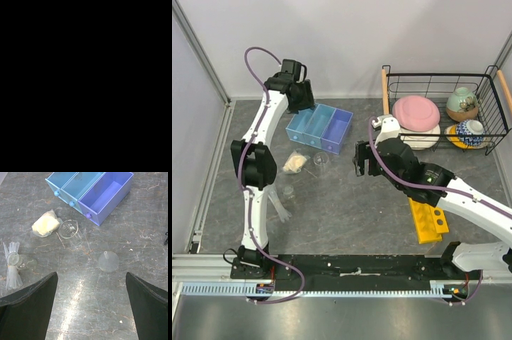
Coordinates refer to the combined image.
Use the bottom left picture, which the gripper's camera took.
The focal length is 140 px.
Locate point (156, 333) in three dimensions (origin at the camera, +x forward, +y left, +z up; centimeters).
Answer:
(7.7, -4.3, -4.6)

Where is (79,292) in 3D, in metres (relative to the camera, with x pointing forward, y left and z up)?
(0.404, 0.014, -0.109)

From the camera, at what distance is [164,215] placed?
1.322 feet

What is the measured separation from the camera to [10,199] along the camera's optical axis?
22.54 inches

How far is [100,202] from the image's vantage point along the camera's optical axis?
462 millimetres

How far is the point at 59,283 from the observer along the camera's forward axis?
0.426m

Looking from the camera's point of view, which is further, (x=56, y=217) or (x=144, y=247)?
(x=56, y=217)

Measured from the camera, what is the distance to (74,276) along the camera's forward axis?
421 mm

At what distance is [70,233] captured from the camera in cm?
46.1

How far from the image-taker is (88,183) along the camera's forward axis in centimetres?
48.9

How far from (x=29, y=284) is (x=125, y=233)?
346 millimetres

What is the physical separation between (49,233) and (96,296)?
10.11 inches

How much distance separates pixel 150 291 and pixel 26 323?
0.081 m

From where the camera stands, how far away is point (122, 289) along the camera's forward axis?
14.84 inches

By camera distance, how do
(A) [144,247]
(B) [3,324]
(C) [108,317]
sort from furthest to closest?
(A) [144,247], (C) [108,317], (B) [3,324]

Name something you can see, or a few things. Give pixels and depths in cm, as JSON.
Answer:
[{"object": "funnel", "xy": [108, 261], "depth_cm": 40.7}, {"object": "test tubes", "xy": [11, 273], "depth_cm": 43.6}]

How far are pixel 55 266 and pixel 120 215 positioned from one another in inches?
10.55

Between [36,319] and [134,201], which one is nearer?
[36,319]
